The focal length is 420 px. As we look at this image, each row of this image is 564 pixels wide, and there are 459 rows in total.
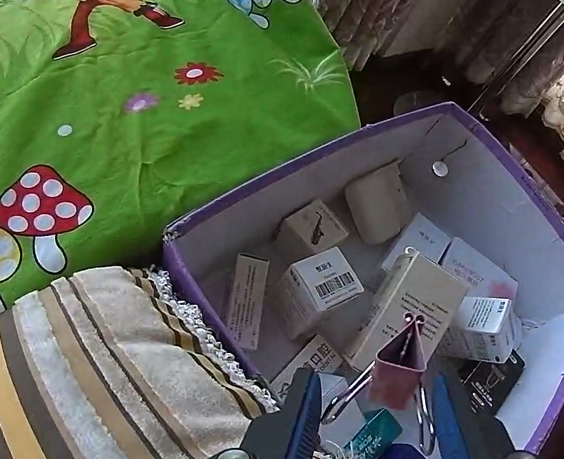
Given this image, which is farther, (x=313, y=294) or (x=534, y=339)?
(x=534, y=339)

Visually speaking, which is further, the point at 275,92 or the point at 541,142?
the point at 541,142

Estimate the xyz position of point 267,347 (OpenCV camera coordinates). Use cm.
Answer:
(-1.2, 8.5, 30.2)

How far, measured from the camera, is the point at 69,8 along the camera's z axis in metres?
0.315

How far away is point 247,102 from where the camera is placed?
30.1 centimetres

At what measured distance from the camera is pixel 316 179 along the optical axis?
32.3 centimetres

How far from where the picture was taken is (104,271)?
0.199 m

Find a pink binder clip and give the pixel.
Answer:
(402, 369)

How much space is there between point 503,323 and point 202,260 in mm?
236

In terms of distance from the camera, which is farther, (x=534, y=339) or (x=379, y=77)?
(x=379, y=77)

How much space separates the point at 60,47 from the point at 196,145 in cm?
15.9

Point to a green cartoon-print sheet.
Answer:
[3, 69]

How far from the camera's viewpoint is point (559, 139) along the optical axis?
1421 millimetres

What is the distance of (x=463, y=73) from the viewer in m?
1.508

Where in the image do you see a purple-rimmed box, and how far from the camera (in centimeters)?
[312,159], 28.8 centimeters

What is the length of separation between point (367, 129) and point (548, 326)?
0.276 m

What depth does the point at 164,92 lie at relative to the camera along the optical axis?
288mm

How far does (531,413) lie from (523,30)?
1462mm

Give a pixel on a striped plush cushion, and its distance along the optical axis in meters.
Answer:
[72,448], 0.101 meters

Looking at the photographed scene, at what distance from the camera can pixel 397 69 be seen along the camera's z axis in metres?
1.472

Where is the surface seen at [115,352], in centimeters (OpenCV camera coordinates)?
(-6.2, 4.2, 14.2)
